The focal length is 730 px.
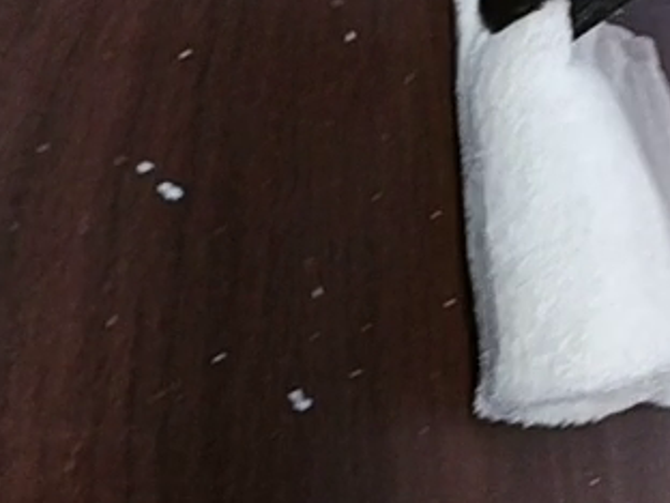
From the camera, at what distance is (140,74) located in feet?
0.48

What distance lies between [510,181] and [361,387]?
55mm

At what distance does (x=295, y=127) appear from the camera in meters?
0.17

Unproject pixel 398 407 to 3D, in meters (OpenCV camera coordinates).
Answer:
(0.014, 0.035, 0.162)

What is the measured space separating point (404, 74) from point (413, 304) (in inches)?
2.39

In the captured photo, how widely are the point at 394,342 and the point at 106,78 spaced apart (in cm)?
8.6

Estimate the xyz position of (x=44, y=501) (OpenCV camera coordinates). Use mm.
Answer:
(-52, 45, 119)

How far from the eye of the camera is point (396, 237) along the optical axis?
17.2cm

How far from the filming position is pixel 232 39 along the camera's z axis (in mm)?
161

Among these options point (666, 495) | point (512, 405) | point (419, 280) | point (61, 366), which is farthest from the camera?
point (666, 495)

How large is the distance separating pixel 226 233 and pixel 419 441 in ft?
0.21

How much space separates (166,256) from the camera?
0.14 m

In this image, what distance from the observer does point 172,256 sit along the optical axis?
0.469 feet

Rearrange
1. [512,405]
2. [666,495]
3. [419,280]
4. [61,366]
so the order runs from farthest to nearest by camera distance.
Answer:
[666,495] → [419,280] → [512,405] → [61,366]

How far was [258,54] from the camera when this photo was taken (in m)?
0.16

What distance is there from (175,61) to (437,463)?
108 mm

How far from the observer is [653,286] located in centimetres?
14.3

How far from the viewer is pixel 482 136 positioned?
166mm

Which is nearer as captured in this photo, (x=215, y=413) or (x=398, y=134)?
(x=215, y=413)

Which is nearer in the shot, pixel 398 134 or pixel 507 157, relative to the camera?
pixel 507 157

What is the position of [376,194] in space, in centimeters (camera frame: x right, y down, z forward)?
(1.0, -1.3, 17.2)

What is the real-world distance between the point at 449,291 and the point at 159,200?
74 mm
